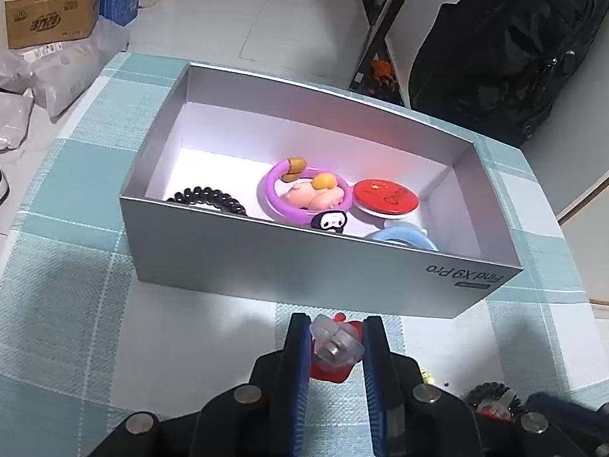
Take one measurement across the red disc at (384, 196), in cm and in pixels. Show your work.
Actual span ≈ 4.2 cm
Edge pixels: (353, 190), (418, 204)
Span in the image = sqrt((418 - 353)^2 + (204 - 190)^2) = 66 px
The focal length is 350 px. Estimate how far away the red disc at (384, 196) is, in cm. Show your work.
Depth = focal length * actual span / span in the image = 350 * 4.2 / 66 = 22.3 cm
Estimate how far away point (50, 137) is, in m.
0.61
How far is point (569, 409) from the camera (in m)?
0.13
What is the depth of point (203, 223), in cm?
11.8
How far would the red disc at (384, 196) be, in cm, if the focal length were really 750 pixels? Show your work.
Depth = focal length * actual span / span in the image = 750 * 4.2 / 66 = 47.7 cm
